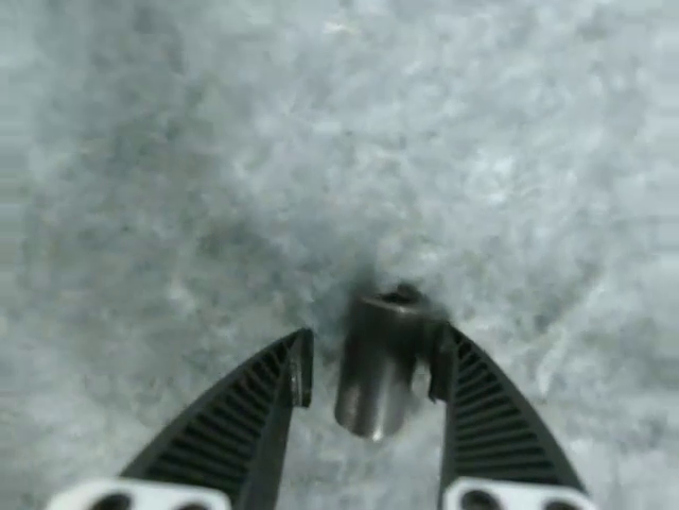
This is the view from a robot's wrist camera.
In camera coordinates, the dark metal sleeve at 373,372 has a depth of 11.7 centimeters.
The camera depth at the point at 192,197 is 13.7 centimeters.
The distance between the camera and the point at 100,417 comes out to 15.5 centimeters.
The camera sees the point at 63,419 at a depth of 15.7 centimeters.
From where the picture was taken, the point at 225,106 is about 13.1 centimeters away.
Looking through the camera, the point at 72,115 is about 13.5 centimeters away.
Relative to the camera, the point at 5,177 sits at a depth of 14.0 centimeters.
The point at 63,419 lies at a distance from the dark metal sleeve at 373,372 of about 11.0 centimeters.
